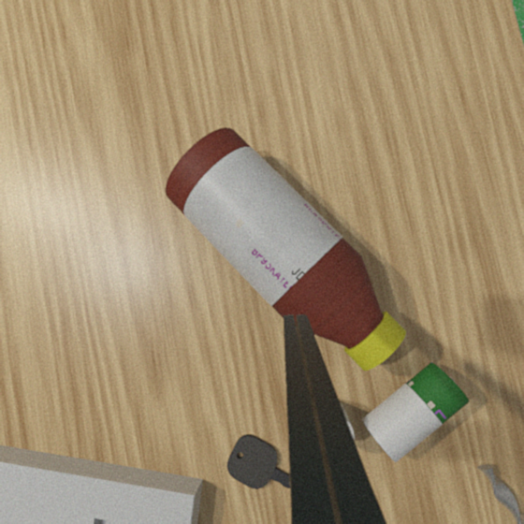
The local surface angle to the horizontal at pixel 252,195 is 13 deg.
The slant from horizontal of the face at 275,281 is 35 deg.
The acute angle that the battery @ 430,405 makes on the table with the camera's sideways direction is 40 deg.
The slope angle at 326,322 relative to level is 40 deg.
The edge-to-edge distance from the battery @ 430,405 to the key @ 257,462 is 5 centimetres.
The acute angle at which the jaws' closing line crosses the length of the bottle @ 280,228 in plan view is 48 deg.
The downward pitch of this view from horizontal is 84 deg.
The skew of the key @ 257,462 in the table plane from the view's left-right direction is 27 deg.
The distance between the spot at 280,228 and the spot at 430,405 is 12 centimetres.
